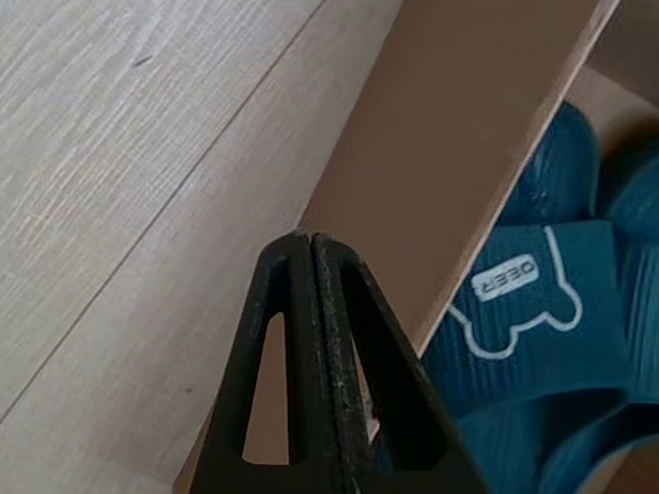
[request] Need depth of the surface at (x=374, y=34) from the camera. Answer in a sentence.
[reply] I'd say 33.2 cm.
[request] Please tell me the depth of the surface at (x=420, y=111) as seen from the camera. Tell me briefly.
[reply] 29.1 cm from the camera.
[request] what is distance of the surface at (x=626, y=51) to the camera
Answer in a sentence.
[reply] That's 31.4 cm.
